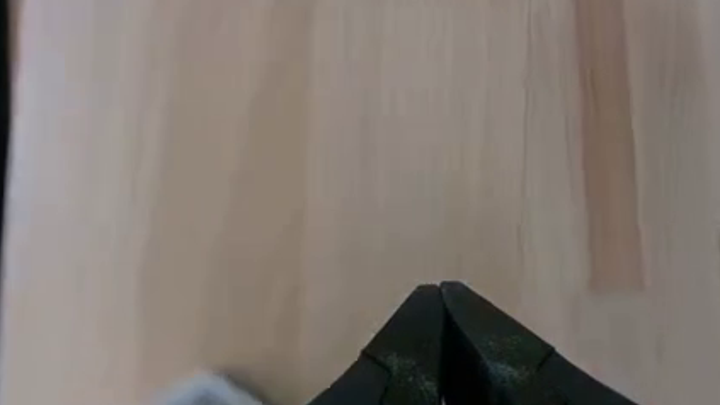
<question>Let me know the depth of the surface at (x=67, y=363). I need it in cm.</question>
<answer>21.1 cm.</answer>
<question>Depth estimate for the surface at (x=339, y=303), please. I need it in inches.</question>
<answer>7.7 in.</answer>
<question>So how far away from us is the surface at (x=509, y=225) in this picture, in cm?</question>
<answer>18.7 cm.</answer>
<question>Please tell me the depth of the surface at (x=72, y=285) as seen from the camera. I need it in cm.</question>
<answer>21.2 cm.</answer>
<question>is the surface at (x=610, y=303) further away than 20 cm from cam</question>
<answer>Yes.</answer>
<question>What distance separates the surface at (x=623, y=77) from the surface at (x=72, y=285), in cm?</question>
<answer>30.7 cm.</answer>
